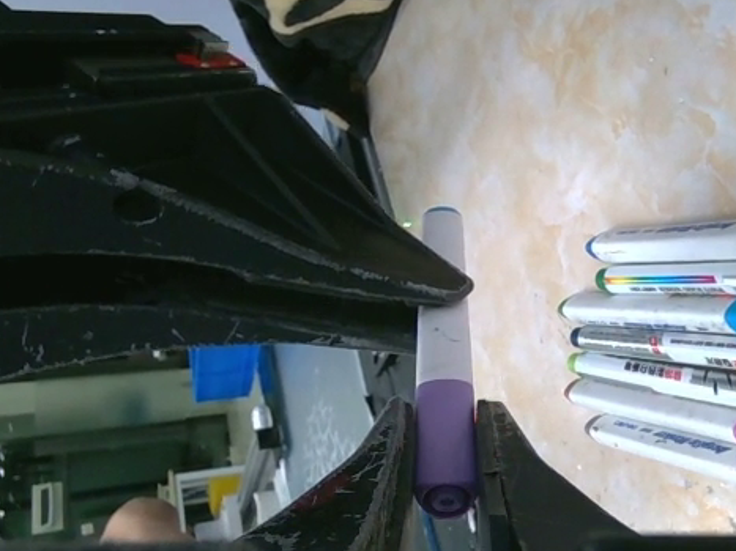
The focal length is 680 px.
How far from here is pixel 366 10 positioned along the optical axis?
455 mm

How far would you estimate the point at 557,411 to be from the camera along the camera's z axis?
0.988 ft

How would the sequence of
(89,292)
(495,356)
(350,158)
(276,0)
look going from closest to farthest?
1. (89,292)
2. (495,356)
3. (276,0)
4. (350,158)

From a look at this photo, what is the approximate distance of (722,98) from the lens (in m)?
0.206

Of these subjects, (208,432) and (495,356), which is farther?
(208,432)

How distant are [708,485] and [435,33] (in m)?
0.303

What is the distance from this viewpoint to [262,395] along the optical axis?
0.964m

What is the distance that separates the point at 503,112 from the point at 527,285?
88 millimetres

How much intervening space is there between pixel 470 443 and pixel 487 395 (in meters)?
0.238

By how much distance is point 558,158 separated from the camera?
294 mm

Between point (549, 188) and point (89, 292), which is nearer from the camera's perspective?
point (89, 292)

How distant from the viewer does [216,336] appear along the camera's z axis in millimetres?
169

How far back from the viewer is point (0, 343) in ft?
0.498

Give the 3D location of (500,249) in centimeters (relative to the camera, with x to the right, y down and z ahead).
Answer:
(6.9, -1.3, 34.7)

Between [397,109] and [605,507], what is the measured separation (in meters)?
0.309

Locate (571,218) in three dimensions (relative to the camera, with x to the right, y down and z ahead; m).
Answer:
(0.088, -0.025, 0.287)

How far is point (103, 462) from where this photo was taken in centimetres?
525.1

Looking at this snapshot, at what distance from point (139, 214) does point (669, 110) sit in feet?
0.580

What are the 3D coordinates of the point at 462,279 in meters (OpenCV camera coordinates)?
(0.025, 0.001, 0.175)

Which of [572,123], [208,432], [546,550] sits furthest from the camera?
[208,432]

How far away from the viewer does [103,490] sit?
5183 mm

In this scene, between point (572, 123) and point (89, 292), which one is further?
point (572, 123)

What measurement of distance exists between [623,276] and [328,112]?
33.5cm
